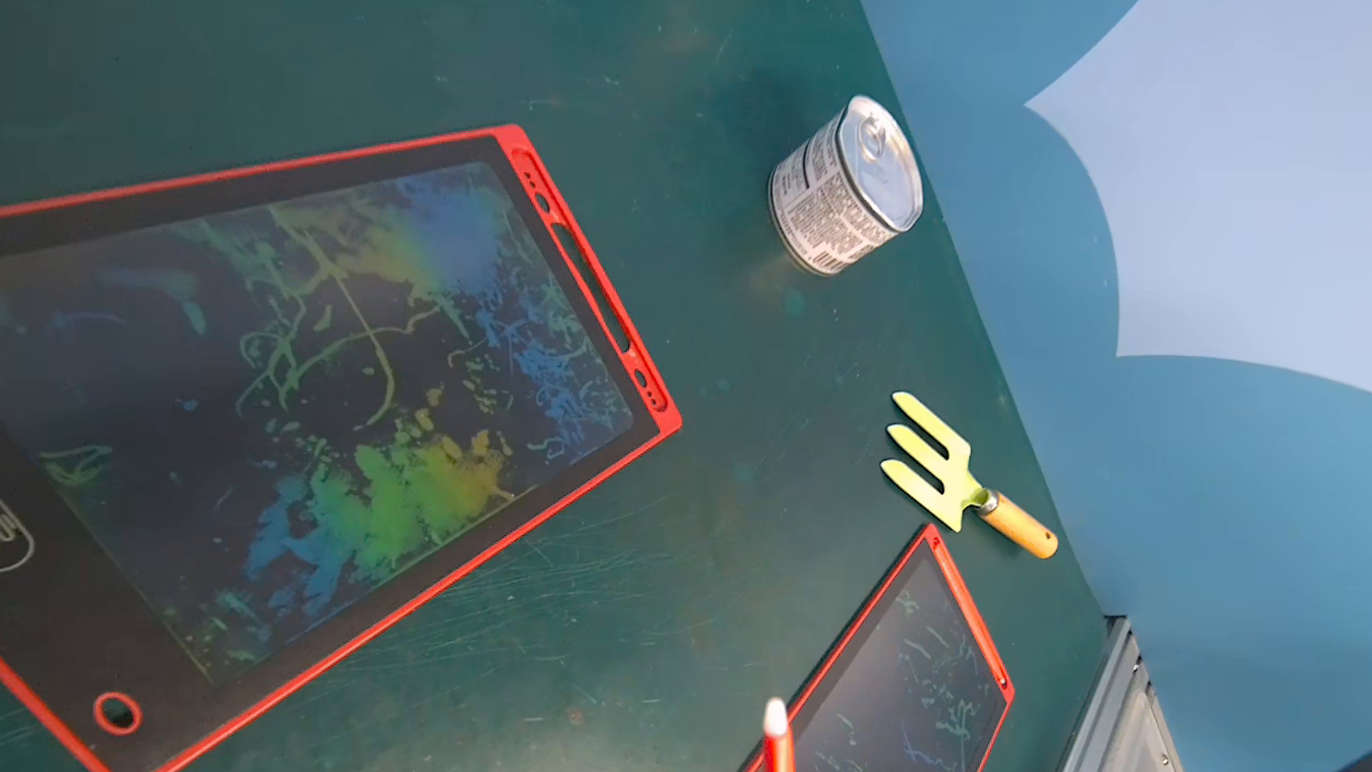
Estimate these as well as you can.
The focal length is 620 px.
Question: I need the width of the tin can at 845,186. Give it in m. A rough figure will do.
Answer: 0.09 meters

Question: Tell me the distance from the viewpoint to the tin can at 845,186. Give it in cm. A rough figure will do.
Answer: 34 centimeters

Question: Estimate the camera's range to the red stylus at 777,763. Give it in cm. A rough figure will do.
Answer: 9 centimeters

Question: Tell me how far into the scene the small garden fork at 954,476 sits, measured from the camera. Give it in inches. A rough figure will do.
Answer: 18 inches

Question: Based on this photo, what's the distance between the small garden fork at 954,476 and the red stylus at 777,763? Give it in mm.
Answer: 389 millimeters

